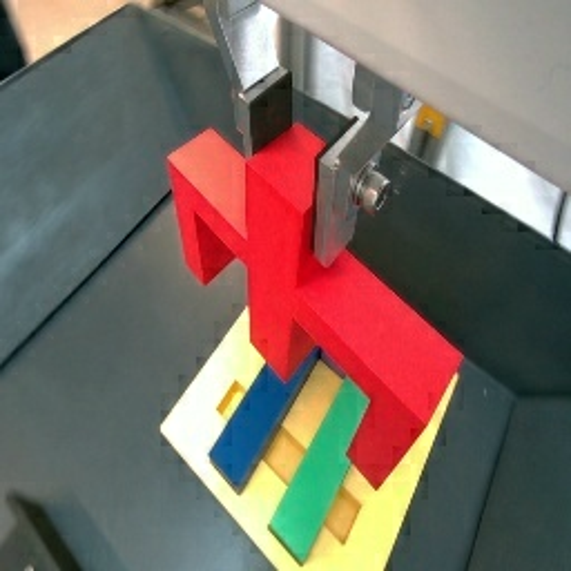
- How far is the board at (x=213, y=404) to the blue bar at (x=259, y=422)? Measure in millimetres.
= 63
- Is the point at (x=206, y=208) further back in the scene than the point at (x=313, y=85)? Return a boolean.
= False
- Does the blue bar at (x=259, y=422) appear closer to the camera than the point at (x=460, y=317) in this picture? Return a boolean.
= True
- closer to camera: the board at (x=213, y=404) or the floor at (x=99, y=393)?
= board
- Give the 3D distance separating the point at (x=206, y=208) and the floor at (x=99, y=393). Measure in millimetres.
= 336
